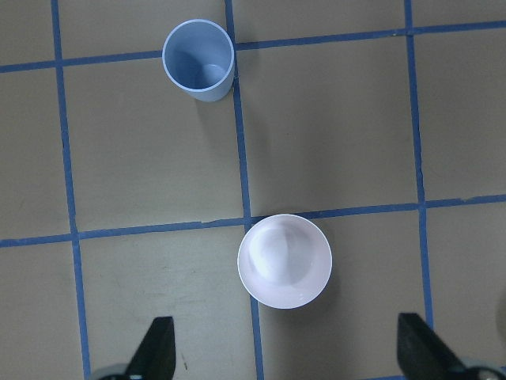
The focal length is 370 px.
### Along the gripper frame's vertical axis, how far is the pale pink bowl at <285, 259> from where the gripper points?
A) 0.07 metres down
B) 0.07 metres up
A)

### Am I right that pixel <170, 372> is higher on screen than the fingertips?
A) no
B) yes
A)

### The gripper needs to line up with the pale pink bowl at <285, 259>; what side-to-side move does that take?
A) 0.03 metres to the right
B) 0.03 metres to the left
A)

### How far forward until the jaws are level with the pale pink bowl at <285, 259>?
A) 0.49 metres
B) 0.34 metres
B)

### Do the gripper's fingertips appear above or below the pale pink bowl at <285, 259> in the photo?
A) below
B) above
A)

